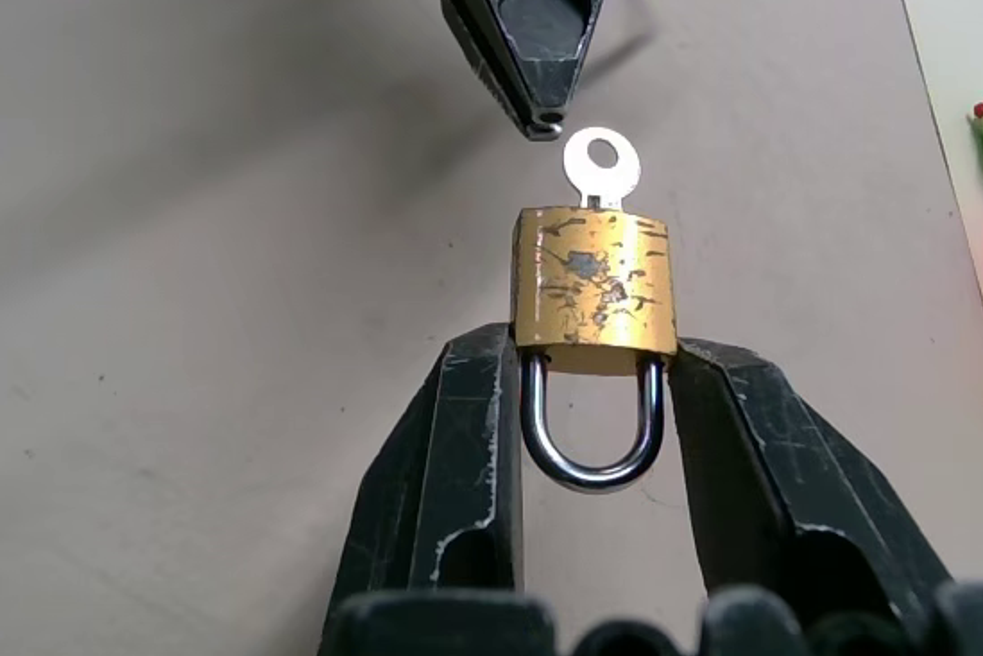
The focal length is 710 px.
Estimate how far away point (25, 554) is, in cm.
11.3
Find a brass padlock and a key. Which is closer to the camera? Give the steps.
Brass padlock: at (595, 293), depth ~ 10.2 cm
Key: at (598, 165), depth ~ 12.3 cm
Comparison: 10.2 < 12.3
Answer: brass padlock
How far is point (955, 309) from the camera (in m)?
0.306
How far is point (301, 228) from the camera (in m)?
0.164
